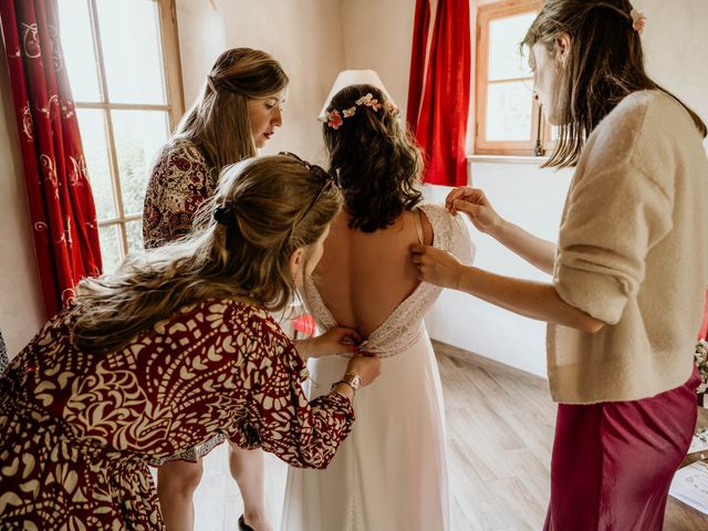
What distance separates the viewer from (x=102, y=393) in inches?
30.9

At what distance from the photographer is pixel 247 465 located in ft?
5.68

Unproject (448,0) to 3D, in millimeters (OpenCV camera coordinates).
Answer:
(498, -1396, 2688)

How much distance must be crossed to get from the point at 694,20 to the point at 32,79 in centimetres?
254

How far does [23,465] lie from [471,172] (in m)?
2.59

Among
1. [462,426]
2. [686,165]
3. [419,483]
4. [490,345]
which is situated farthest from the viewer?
[490,345]

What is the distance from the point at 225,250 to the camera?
34.8 inches

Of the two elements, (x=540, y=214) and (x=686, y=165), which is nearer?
(x=686, y=165)

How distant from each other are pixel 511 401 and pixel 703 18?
192 centimetres

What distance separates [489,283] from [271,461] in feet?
5.33

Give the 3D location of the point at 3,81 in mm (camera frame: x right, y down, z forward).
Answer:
(-1220, -642, 1777)

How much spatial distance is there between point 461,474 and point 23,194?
2.03 metres

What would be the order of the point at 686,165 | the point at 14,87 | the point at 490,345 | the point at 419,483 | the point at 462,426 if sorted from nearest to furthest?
the point at 686,165 → the point at 419,483 → the point at 14,87 → the point at 462,426 → the point at 490,345

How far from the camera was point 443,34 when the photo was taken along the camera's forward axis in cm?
276

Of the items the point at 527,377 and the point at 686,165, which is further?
the point at 527,377

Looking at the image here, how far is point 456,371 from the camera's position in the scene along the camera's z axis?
3074 millimetres

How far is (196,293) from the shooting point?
0.84 m

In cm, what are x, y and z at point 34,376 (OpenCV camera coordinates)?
(-50, 18, 81)

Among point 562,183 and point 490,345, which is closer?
point 562,183

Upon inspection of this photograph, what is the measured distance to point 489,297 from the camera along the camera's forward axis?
3.33 feet

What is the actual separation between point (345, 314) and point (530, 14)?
2150mm

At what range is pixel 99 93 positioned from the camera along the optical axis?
223cm

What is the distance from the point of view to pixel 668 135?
31.7 inches
